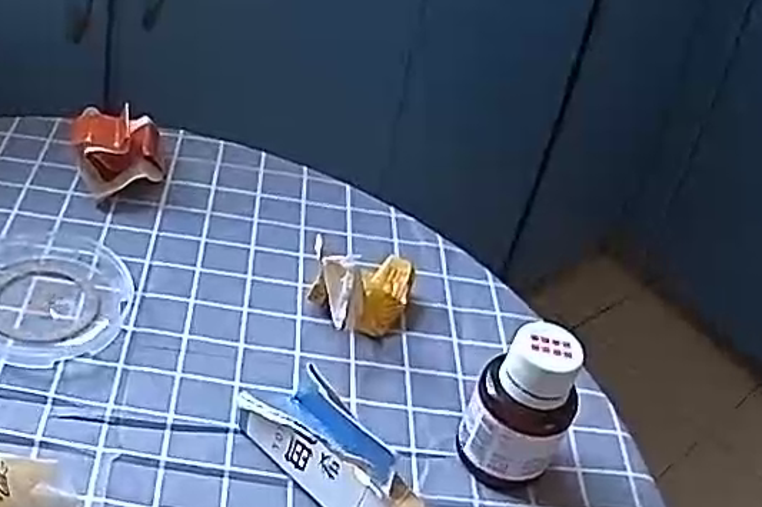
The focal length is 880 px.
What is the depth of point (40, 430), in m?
0.36
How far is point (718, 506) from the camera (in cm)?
118.6
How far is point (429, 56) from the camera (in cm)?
94.5
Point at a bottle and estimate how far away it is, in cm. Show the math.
Position in the image: (519, 416)
Edge pixels: (478, 382), (569, 428)
Size in the image = sqrt((569 - 478)^2 + (428 - 382)^2) = 102 px
Real size: about 4.3 cm
Distance from the camera = focal length * real size / size in the image = 880 * 4.3 / 102 = 37.1 cm
